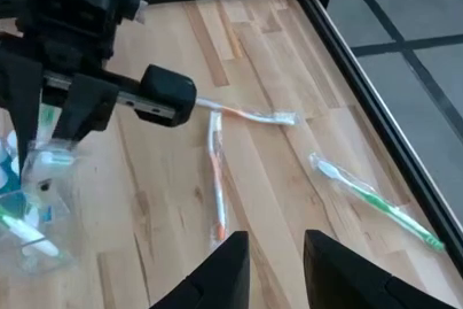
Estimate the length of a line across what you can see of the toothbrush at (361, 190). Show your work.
Physical span ≈ 20.0 cm
Opposite edges: (310, 155), (444, 246)
Span in pixels = √((444 − 310)² + (246 − 155)²) = 162 px
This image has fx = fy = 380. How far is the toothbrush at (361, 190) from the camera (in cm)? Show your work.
Depth = focal length × physical span ÷ span in pixels = 380 × 20.0 ÷ 162 = 46.9 cm
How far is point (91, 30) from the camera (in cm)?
24.9
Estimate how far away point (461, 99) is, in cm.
184.3
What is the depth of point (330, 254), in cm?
9.1
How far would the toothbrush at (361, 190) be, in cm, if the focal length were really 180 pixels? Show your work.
Depth = focal length × physical span ÷ span in pixels = 180 × 20.0 ÷ 162 = 22.2 cm
